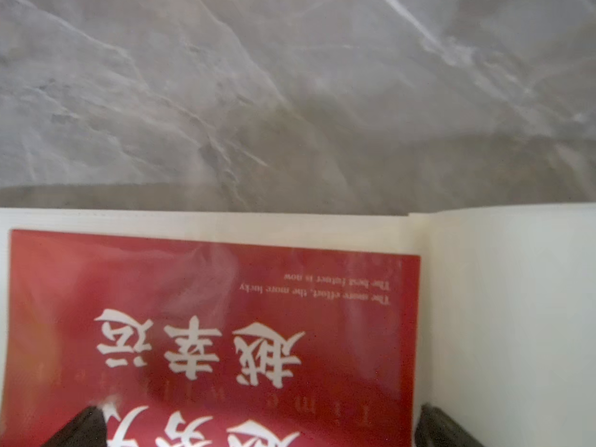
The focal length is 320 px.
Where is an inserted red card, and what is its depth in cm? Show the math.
Location: (240, 354)
Opposite edges: (4, 375), (412, 401)
Size in pixels = √((412 - 4)² + (401 - 375)²) = 409 px
Physical size ≈ 14.3 cm
Depth = focal length · physical size / size in pixels = 320 · 14.3 / 409 = 11.2 cm
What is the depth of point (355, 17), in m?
0.122
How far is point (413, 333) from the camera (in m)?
0.100
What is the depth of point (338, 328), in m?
0.103
